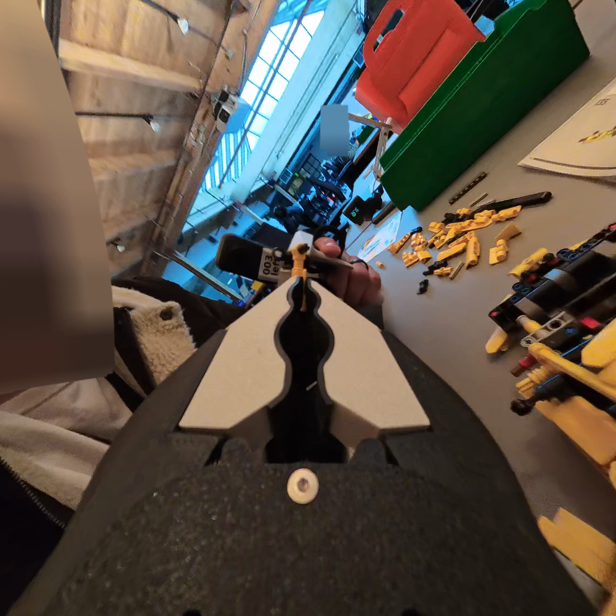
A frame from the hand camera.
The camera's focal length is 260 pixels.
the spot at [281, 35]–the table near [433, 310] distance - 7.02 m.
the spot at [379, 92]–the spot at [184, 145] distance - 5.05 m.
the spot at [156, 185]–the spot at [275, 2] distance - 3.39 m.
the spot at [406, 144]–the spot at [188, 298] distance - 0.57 m.
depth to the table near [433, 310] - 0.29 m.
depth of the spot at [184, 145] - 4.64 m.
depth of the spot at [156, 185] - 4.86 m.
